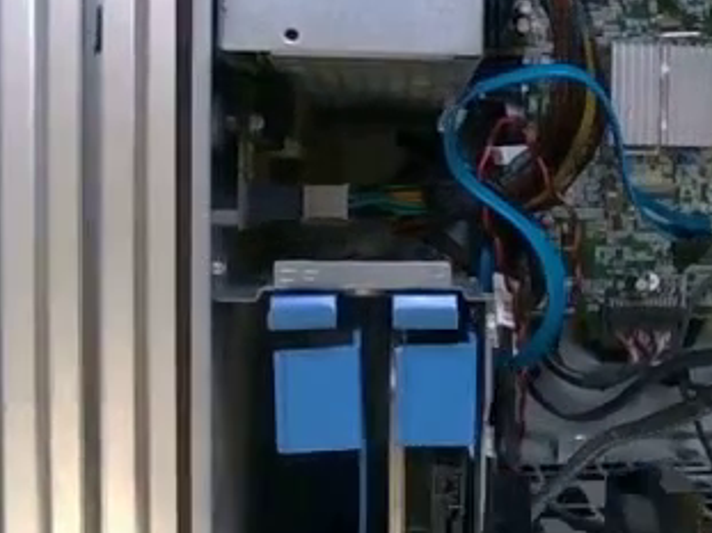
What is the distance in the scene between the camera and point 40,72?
1.266 feet

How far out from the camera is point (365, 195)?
0.298 m

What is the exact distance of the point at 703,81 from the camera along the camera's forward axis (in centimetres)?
34.9

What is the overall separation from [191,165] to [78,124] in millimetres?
190

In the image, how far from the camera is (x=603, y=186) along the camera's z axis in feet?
1.176

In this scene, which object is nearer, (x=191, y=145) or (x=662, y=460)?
(x=191, y=145)

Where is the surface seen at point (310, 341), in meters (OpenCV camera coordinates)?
(-0.011, 0.019, 0.234)

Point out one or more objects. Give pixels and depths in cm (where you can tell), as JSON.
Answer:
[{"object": "blue cable", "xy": [529, 223]}, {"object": "disk", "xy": [433, 396], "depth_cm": 23.1}]

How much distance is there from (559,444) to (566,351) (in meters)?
0.041

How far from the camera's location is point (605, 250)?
0.361m

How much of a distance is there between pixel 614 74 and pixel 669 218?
0.063 metres

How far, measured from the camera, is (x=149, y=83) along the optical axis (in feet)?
1.266

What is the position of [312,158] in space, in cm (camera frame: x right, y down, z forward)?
(-1.6, -4.1, 35.1)

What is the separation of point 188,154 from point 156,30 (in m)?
0.187

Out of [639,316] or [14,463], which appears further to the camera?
[14,463]

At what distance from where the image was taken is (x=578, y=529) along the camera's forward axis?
299 mm

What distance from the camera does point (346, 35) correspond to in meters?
0.216

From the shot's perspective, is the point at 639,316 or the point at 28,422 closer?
the point at 639,316
